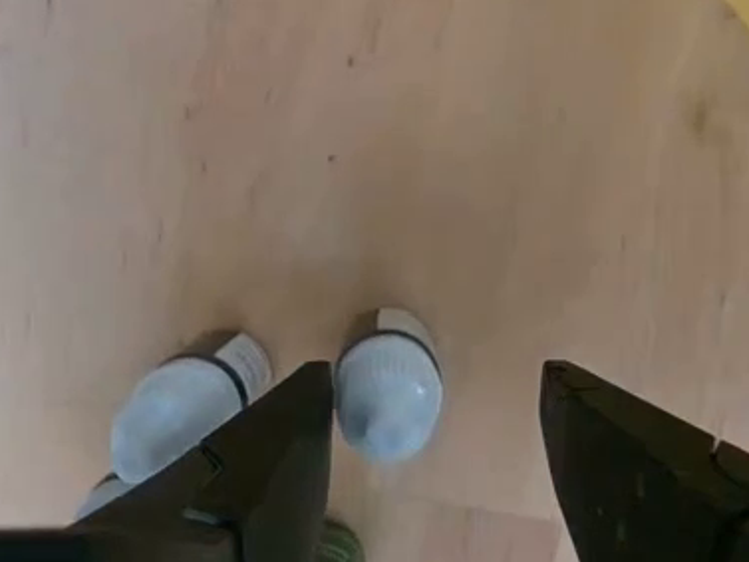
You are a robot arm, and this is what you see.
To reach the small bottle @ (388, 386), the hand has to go left.
